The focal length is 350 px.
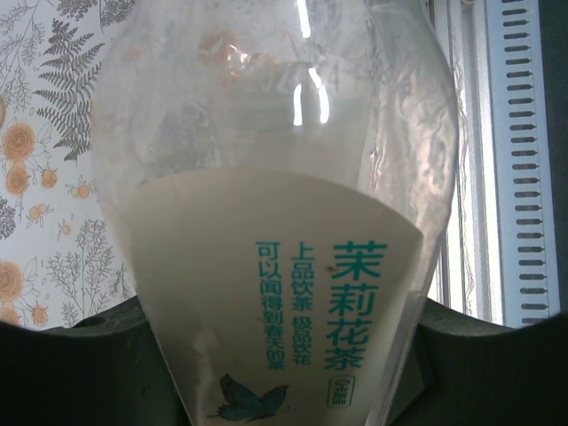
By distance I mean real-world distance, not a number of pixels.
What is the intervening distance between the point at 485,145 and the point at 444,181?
1.79 inches

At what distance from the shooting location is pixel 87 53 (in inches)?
14.20

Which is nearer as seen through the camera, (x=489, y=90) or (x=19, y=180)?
(x=489, y=90)

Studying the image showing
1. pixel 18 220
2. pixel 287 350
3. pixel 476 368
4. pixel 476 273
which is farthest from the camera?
pixel 18 220

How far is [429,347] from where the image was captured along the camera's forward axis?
62mm

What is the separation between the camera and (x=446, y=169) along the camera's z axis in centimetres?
28.8

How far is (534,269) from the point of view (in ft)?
0.90

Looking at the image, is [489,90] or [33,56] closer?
[489,90]

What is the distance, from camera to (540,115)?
28.0 cm

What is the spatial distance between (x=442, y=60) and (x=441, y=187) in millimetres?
110

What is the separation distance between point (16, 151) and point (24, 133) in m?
0.02

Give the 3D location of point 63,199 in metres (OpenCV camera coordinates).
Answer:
(-0.222, -0.015, 0.353)

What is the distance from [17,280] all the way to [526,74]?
515 millimetres

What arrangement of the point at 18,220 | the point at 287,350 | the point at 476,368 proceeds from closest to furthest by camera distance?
the point at 476,368 < the point at 287,350 < the point at 18,220

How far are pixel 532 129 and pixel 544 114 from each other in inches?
0.56

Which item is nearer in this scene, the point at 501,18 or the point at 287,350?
the point at 287,350

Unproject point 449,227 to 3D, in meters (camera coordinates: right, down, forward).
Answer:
(0.140, 0.012, 0.287)

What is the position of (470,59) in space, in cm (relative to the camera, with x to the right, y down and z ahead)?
(16.2, -13.1, 29.3)

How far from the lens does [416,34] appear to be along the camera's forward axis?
299 mm

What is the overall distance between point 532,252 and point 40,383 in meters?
0.33

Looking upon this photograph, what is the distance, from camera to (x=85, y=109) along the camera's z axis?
0.36m

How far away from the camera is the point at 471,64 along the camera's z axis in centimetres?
29.3

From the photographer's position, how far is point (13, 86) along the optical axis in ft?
1.23
